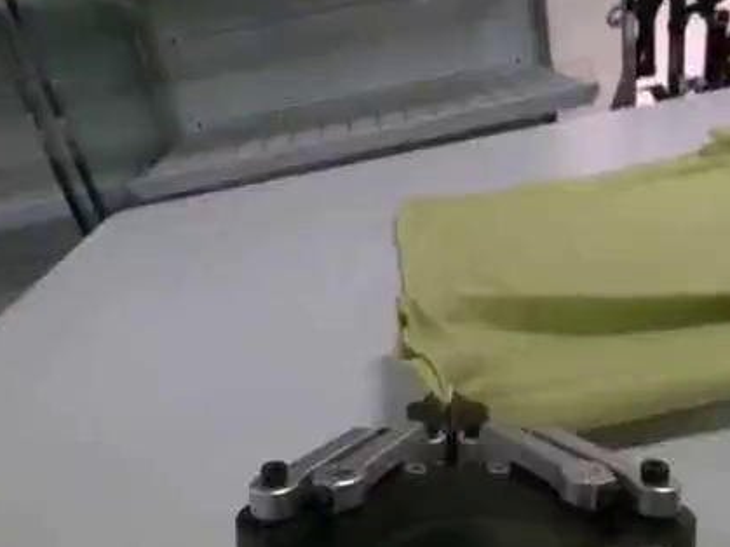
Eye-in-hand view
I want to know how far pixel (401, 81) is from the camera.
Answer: About 138.6 centimetres.
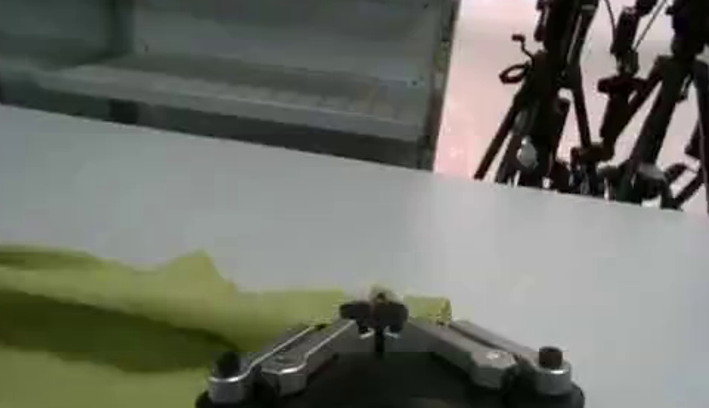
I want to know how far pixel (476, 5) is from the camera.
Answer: About 124.7 centimetres.
